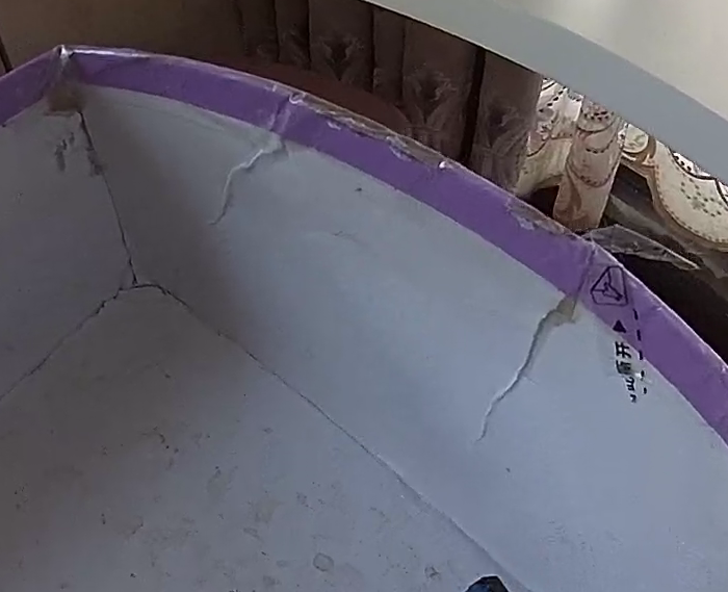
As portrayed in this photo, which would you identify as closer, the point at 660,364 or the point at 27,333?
the point at 660,364

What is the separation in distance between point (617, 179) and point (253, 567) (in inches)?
38.74

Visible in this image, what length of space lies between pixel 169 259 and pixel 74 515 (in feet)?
0.331

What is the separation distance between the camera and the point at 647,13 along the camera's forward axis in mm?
186

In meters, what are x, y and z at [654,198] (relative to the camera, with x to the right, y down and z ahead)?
(0.475, -0.174, 0.964)

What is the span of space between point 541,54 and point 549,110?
0.662 metres

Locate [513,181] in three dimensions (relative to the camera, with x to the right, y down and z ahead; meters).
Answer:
(0.172, -0.133, 0.714)

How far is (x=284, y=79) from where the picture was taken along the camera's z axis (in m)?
0.571

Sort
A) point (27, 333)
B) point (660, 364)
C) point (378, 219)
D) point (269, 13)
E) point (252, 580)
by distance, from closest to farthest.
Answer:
point (660, 364) → point (378, 219) → point (252, 580) → point (27, 333) → point (269, 13)

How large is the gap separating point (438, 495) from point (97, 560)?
0.388ft

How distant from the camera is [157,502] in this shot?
203 mm

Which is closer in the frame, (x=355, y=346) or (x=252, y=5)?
(x=355, y=346)

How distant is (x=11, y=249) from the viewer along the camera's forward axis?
0.193 meters

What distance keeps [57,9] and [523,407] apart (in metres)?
0.585

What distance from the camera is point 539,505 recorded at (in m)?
0.179

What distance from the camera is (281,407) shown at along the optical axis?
0.748ft

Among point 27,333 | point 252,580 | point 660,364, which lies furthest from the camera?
point 27,333

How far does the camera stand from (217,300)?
0.231 metres

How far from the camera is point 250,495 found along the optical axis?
207 millimetres

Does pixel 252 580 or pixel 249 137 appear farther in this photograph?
pixel 252 580

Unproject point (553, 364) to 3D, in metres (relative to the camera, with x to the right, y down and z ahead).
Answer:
(0.046, 0.015, 0.149)

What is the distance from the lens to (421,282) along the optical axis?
16.5cm
